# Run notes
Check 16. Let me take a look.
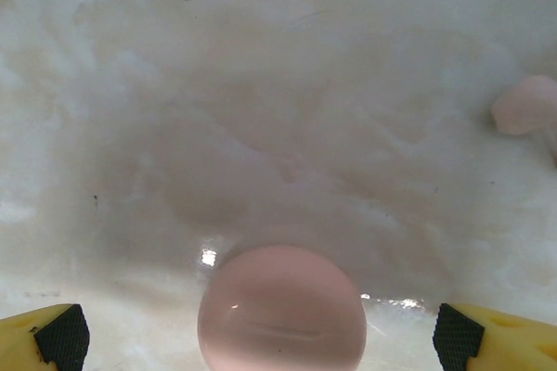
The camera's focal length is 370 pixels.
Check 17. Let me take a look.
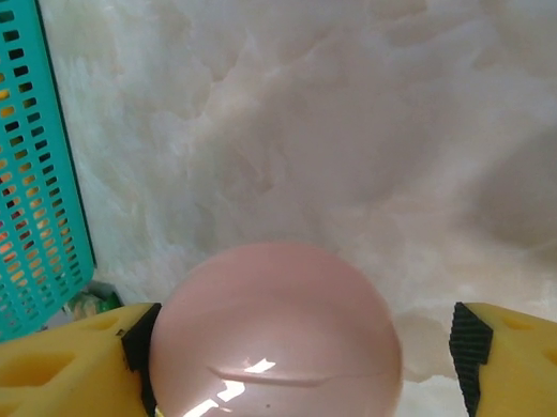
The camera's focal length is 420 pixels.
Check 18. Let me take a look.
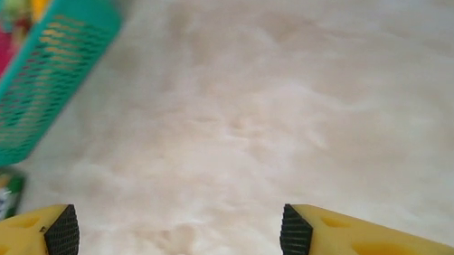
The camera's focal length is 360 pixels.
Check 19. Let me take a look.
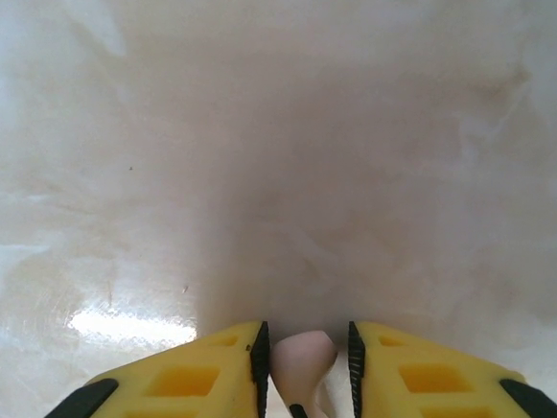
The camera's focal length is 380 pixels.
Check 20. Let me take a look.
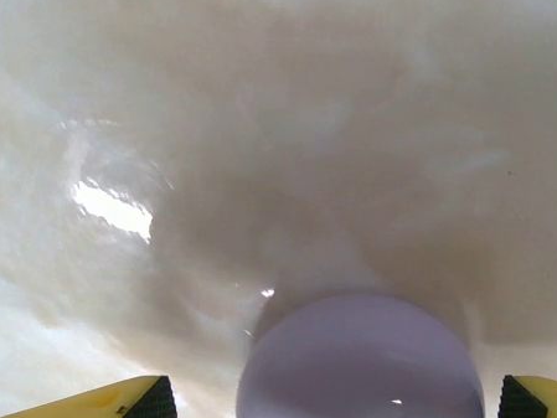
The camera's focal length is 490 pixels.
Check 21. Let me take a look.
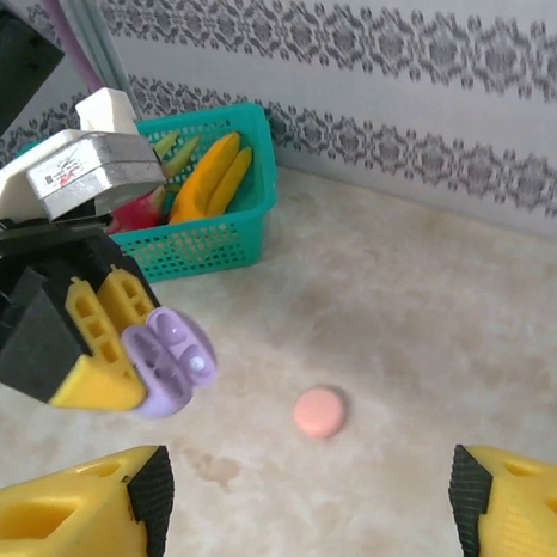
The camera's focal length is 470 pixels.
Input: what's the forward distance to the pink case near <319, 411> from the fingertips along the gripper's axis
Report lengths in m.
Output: 0.272m
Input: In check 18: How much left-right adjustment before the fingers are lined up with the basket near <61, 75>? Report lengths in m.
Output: left 0.147m
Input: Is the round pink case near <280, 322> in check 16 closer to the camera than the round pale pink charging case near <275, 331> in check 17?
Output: no
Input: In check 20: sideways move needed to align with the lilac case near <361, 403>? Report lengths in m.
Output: right 0.004m
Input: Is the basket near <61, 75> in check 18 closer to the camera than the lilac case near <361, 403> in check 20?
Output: no
